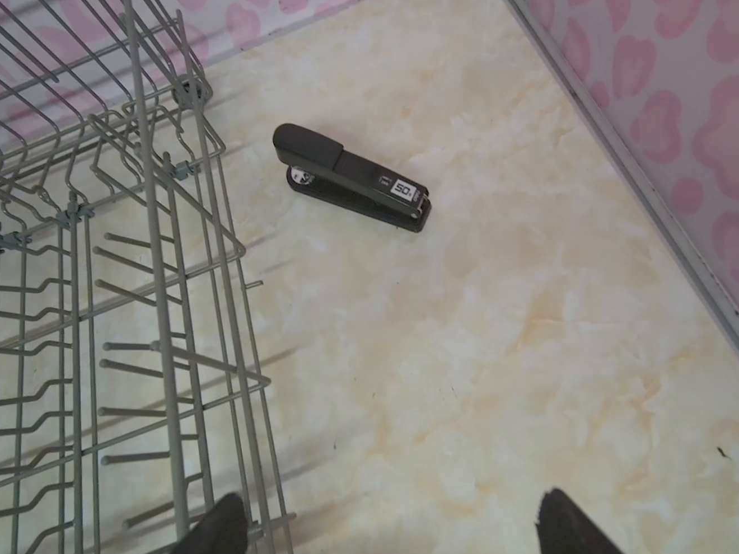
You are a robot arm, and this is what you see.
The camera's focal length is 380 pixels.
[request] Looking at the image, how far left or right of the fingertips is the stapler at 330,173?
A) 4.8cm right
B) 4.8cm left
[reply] B
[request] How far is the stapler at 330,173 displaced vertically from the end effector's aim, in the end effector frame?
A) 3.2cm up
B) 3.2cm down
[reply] A
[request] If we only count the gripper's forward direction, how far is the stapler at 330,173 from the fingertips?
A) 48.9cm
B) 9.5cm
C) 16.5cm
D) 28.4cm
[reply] D
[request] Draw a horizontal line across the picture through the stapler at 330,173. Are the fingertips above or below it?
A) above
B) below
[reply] B
